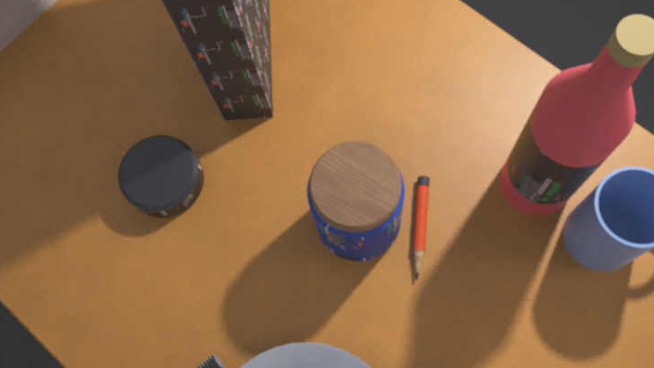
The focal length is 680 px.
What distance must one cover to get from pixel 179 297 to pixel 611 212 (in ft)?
1.503

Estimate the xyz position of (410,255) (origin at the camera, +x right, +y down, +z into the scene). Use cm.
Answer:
(8.7, 7.5, 70.8)

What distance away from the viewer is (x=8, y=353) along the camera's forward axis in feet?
5.371

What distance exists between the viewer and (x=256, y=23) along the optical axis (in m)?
0.684

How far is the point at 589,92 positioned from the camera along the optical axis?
499 millimetres

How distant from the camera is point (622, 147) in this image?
0.729m

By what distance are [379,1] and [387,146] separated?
0.184 m

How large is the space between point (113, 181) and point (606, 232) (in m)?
0.511

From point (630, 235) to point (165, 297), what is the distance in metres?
0.487

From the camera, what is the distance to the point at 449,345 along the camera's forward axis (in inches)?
26.64

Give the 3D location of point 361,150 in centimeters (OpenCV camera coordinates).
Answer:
(3.1, -3.0, 61.2)

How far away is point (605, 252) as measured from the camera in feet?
2.065

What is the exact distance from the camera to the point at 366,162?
1.996 ft

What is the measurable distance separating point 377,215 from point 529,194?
17.2cm

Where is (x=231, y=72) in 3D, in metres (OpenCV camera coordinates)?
(-0.093, -0.108, 0.664)

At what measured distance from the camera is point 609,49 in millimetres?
454

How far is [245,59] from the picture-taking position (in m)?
0.640
